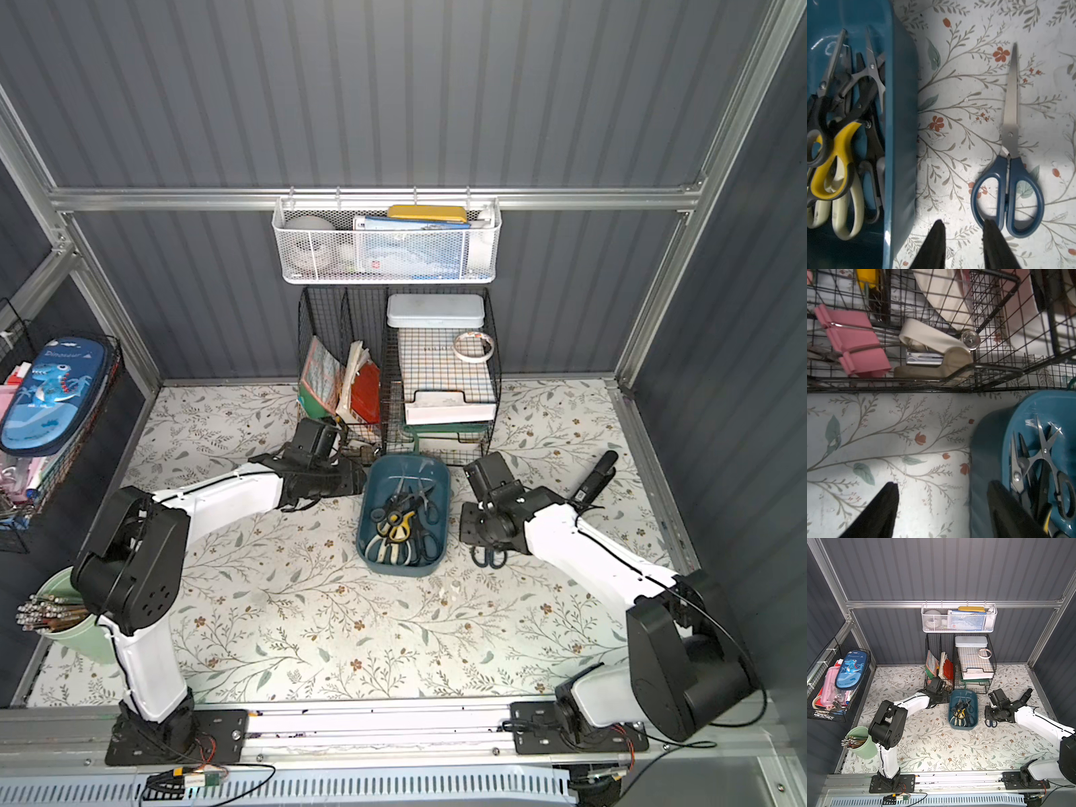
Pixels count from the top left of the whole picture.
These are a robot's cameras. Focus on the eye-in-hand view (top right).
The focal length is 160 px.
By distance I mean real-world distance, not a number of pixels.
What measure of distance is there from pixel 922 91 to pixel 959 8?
0.287 feet

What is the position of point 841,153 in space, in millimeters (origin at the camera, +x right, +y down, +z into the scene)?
(-101, 19, 186)

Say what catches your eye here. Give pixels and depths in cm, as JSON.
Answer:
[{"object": "blue-handled scissors", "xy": [1009, 134], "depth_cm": 14.9}]

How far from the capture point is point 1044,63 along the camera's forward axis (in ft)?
0.461

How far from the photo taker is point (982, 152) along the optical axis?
16.2cm

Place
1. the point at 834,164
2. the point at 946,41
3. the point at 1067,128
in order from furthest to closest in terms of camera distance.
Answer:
the point at 834,164, the point at 946,41, the point at 1067,128

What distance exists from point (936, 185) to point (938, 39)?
14.4cm

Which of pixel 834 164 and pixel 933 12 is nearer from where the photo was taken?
pixel 933 12

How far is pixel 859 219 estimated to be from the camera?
0.635ft

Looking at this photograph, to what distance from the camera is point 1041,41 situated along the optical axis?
0.141 m

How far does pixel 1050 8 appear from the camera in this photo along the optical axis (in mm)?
137

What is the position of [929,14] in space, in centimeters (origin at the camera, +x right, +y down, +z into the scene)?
(-1.2, -11.7, 17.5)

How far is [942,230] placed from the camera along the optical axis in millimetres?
89

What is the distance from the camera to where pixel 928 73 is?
17.8 cm

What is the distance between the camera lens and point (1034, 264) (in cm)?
14.8

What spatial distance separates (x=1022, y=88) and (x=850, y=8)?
19.2 centimetres

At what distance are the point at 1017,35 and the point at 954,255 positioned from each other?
0.726 feet
